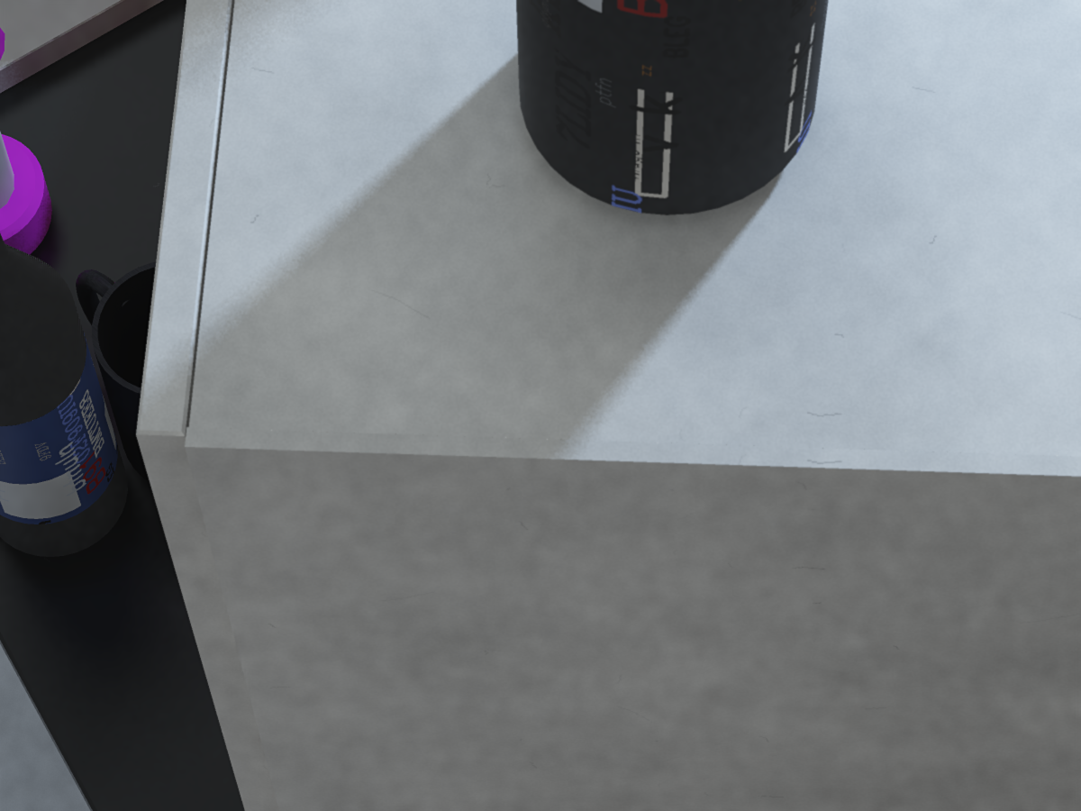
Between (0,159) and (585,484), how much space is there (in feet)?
2.666

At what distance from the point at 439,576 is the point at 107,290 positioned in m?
0.632

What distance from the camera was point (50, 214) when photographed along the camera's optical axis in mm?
1670

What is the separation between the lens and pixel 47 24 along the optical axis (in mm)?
1710

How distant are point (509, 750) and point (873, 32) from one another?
29.5 centimetres

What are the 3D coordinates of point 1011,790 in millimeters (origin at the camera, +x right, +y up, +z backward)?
(167, -137, -1078)

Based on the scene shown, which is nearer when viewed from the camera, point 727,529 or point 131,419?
point 727,529

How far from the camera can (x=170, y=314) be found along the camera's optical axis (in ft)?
2.892

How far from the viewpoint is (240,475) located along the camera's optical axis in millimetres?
876

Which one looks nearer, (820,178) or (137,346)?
(820,178)

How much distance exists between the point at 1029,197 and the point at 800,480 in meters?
0.113

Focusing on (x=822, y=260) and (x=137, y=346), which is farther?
(x=137, y=346)

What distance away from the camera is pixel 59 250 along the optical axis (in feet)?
5.468

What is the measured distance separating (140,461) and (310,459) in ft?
2.400

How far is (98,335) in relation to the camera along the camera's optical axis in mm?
1519

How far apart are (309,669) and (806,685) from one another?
164 mm

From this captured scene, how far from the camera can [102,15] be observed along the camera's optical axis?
5.632 ft

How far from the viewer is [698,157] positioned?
2.824ft

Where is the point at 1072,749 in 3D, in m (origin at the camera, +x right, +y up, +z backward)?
(0.182, -0.118, -1.039)

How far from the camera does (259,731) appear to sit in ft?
3.469

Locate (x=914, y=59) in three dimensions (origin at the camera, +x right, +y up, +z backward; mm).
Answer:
(113, 105, -919)
